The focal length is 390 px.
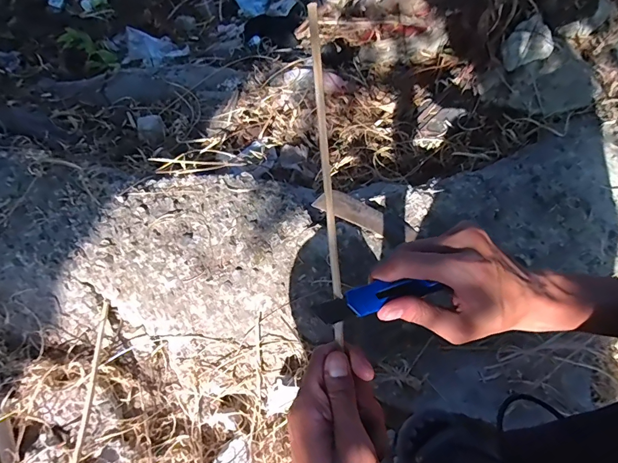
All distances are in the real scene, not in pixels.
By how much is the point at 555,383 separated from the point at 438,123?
67.0 centimetres

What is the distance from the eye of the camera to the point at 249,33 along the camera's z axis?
139.9 centimetres

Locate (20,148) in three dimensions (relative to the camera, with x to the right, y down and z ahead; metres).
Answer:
(-0.615, -0.175, 0.834)

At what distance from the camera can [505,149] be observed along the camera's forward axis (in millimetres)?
966

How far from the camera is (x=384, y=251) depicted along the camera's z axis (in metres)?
0.716

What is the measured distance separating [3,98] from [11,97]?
21 mm

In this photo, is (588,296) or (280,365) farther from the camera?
(280,365)

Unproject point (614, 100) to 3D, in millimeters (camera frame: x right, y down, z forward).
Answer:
(724, -310, 921)

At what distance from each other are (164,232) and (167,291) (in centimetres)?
11.5

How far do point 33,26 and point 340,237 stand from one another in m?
1.673

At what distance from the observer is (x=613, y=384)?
0.708 metres

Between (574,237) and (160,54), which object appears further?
(160,54)

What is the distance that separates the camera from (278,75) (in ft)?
3.829

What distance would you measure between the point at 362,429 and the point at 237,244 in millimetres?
522

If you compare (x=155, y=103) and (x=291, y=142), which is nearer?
(x=291, y=142)

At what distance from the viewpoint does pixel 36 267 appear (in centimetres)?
71.2

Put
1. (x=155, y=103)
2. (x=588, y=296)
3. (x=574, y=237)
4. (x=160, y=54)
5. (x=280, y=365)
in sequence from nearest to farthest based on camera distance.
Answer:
(x=588, y=296)
(x=280, y=365)
(x=574, y=237)
(x=155, y=103)
(x=160, y=54)

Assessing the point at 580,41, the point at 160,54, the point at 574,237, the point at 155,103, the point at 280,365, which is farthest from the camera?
the point at 160,54

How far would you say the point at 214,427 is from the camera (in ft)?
2.195

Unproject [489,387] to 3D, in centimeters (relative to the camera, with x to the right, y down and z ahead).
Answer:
(31.7, 27.6, 66.4)

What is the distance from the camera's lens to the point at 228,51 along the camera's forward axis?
1317 millimetres

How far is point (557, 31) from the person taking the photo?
0.991 metres

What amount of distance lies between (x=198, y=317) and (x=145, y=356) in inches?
5.61
